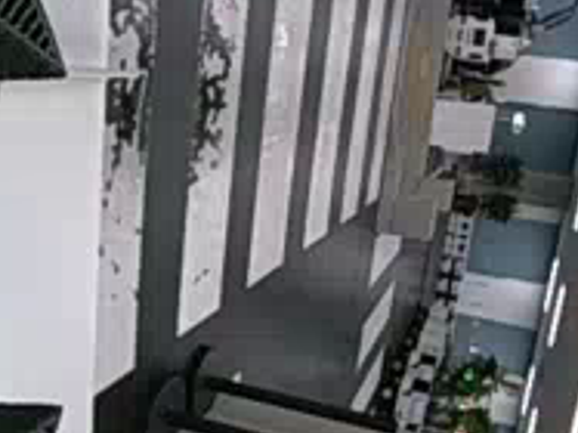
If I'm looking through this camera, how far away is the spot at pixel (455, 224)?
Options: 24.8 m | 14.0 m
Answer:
14.0 m
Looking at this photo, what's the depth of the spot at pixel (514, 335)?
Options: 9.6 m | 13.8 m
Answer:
13.8 m
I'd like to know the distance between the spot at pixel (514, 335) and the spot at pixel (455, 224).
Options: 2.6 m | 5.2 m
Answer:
2.6 m
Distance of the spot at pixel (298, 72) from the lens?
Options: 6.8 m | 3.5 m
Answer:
3.5 m
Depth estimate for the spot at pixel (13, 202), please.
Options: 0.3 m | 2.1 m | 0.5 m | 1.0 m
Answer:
0.5 m
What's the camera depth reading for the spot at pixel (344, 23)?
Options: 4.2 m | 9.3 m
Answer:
4.2 m
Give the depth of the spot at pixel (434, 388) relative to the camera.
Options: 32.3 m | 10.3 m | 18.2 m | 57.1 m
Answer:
10.3 m
